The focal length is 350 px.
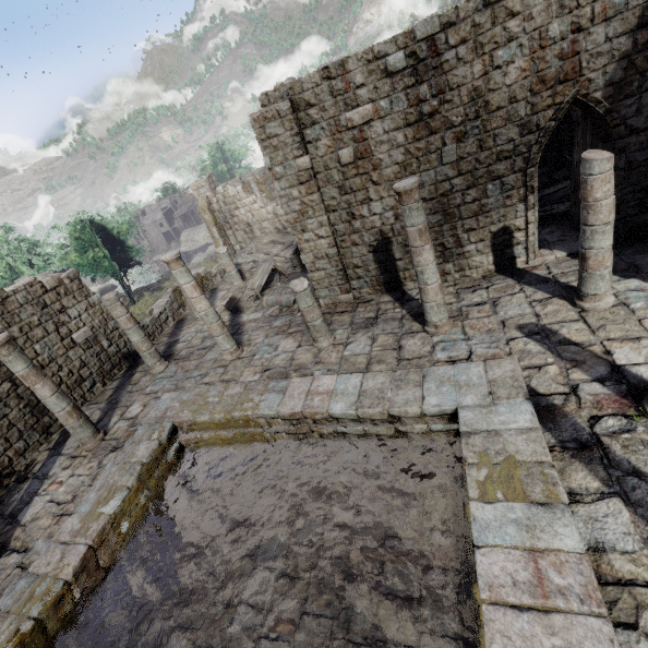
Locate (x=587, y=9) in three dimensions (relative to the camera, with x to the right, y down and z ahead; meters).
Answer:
(5.65, -6.75, 7.78)

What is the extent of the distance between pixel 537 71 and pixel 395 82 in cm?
329

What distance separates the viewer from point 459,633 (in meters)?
4.35

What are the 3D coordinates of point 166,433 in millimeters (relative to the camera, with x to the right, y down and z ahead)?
(-4294, 2982, 9337)

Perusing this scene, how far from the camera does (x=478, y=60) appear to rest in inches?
341

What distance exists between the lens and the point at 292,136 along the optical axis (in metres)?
10.1

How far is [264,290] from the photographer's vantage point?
56.7ft

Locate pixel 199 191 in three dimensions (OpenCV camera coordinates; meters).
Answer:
(-7.93, -8.39, 22.18)

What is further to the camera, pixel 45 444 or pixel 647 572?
pixel 45 444

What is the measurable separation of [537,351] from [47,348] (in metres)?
15.1

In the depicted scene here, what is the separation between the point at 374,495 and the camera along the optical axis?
6348 millimetres

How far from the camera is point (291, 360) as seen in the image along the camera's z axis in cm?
1070

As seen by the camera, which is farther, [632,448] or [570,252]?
[570,252]

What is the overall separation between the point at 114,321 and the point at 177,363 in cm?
391

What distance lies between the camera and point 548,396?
6.58 meters

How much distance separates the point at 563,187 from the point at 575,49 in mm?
6753

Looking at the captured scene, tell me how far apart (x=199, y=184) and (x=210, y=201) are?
113 cm

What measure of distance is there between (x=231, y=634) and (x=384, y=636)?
2.37 metres

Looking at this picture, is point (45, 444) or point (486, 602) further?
point (45, 444)

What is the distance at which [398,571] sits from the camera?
5173 mm

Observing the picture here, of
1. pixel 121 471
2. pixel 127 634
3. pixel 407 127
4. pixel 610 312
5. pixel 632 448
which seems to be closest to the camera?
pixel 632 448

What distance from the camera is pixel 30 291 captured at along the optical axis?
12.0 metres

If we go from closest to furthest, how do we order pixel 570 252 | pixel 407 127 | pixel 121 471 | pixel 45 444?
pixel 121 471, pixel 407 127, pixel 570 252, pixel 45 444
